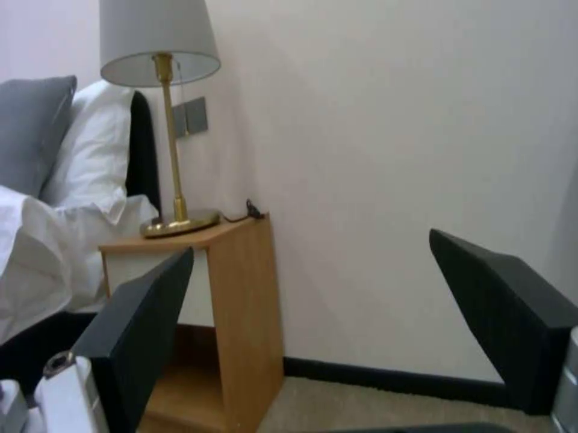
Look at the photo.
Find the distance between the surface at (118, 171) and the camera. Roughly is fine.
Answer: approximately 1.03 meters
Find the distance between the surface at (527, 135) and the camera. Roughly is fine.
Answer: approximately 0.69 meters
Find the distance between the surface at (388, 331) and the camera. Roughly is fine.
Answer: approximately 0.87 meters
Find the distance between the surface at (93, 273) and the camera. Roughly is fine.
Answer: approximately 0.86 meters
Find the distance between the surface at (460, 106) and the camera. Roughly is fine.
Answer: approximately 0.74 meters
